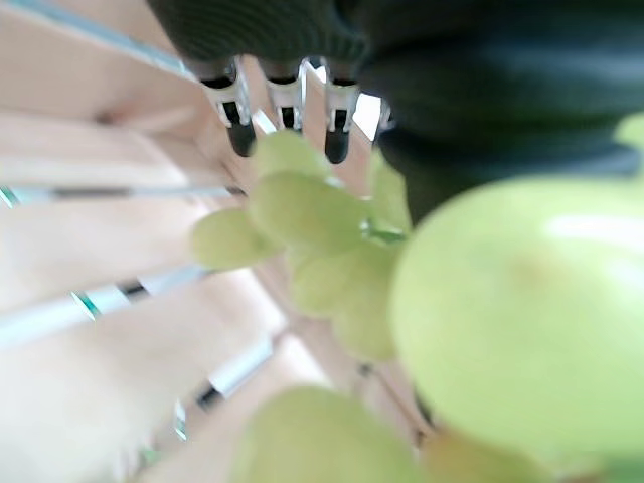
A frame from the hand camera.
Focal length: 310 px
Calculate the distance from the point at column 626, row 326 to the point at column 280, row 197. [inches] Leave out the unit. 2.2
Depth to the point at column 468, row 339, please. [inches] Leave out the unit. 1.9
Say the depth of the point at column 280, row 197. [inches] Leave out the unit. 2.4
